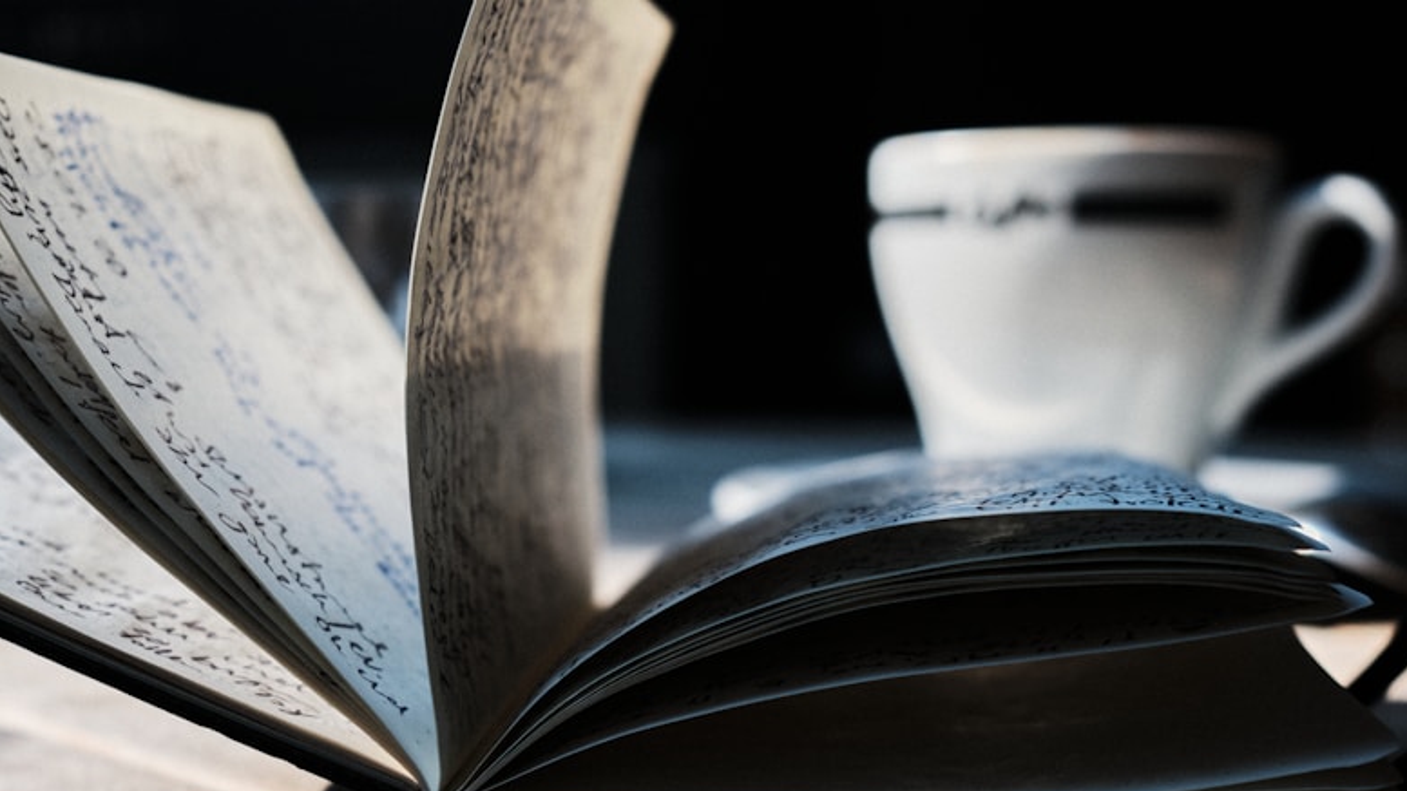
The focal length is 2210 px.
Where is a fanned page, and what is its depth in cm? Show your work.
Pixel: (922, 587)
Endpoints: (462, 781), (1288, 522)
Span in pixels = √((1288 − 462)² + (781 − 522)²) = 866 px
Physical span ≈ 11.3 cm
Depth = focal length × physical span ÷ span in pixels = 2210 × 11.3 ÷ 866 = 28.8 cm
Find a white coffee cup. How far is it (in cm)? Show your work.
Pixel: (1103, 283)
Endpoints: (877, 290), (1391, 277)
Span in pixels = √((1391 − 877)² + (290 − 277)²) = 514 px
Physical span ≈ 11.9 cm
Depth = focal length × physical span ÷ span in pixels = 2210 × 11.9 ÷ 514 = 51.2 cm
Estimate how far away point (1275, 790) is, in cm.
27.2
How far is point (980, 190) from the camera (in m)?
0.508
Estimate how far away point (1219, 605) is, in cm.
28.4
